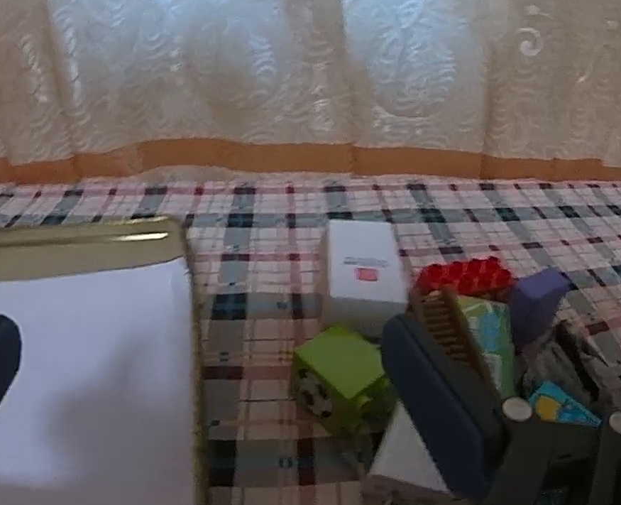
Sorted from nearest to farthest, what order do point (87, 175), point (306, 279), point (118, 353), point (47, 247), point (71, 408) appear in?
1. point (71, 408)
2. point (118, 353)
3. point (47, 247)
4. point (306, 279)
5. point (87, 175)

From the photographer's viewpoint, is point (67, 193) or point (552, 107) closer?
point (67, 193)

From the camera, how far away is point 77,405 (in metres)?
0.179

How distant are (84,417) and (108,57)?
31.9cm

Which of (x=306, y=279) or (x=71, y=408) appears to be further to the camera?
(x=306, y=279)

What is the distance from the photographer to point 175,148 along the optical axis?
41.2 centimetres

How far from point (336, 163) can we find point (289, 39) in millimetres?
132

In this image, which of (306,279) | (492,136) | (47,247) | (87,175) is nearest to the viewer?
(47,247)

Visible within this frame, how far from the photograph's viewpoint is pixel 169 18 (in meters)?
0.352

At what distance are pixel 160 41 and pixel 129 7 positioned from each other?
4.6 cm

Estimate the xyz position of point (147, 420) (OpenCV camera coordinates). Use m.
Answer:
(-0.070, 0.080, 0.180)

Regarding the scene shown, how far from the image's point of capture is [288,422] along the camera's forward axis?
198 millimetres

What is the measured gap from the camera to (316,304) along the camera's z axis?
0.896 ft

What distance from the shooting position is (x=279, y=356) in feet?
0.767

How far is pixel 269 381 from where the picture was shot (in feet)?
0.715

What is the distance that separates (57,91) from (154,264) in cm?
22.5

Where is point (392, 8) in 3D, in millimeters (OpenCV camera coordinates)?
(85, -212, 345)

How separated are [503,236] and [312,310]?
19.6 centimetres

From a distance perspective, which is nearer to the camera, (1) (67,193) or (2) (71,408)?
(2) (71,408)

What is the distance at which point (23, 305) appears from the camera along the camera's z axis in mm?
229

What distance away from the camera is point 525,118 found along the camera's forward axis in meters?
0.422

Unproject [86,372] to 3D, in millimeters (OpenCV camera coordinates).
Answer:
(-111, 66, 197)

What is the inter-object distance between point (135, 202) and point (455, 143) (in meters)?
0.327
